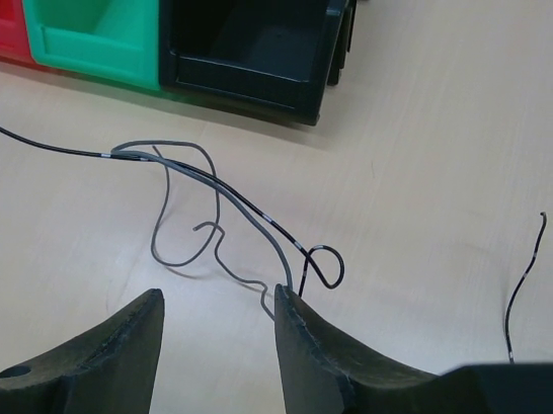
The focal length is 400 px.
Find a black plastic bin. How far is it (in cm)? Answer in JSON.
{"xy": [264, 56], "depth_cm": 31.8}
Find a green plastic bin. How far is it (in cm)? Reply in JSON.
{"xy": [98, 37], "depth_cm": 29.8}
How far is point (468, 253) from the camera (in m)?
0.244
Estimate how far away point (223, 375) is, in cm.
24.6
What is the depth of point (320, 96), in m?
0.252
